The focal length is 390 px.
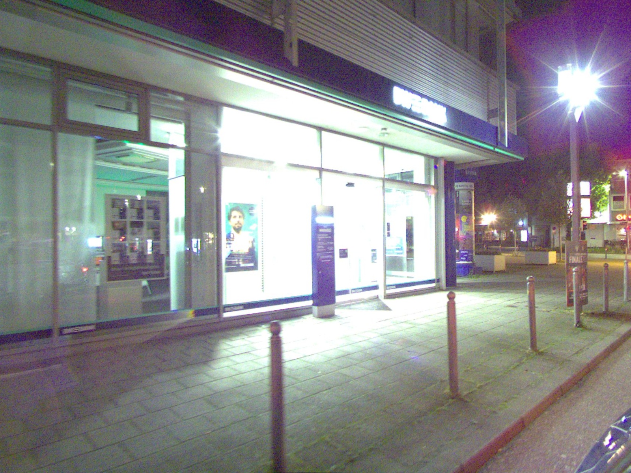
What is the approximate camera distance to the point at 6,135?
4774 mm

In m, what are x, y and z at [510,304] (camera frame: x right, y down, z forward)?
(4.00, 1.34, 8.11)

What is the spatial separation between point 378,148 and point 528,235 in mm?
54764

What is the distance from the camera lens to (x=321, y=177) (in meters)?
7.61

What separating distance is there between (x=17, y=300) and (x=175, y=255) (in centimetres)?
248

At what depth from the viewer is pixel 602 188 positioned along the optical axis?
4259cm

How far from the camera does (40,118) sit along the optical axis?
197 inches

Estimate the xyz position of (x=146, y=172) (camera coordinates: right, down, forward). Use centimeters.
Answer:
(-496, -182, 1136)

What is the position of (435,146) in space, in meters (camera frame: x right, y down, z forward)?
(2.91, -2.11, 9.55)

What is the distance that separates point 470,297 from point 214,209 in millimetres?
6241

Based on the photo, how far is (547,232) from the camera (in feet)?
188

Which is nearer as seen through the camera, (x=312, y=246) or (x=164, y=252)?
(x=164, y=252)

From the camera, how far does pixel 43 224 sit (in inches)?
181

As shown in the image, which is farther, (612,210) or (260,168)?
(612,210)

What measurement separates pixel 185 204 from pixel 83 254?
1715 mm

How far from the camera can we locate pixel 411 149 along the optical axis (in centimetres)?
970

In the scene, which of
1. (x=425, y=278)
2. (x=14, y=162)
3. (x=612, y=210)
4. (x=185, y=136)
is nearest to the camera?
(x=14, y=162)

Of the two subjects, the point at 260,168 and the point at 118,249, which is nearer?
the point at 118,249

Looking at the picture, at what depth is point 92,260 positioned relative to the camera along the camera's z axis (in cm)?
543

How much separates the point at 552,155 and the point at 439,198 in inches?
1775

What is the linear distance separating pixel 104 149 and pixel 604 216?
180 ft

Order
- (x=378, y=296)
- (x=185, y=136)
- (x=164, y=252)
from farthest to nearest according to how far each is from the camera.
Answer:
(x=378, y=296), (x=185, y=136), (x=164, y=252)

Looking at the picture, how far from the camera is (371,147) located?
953 centimetres
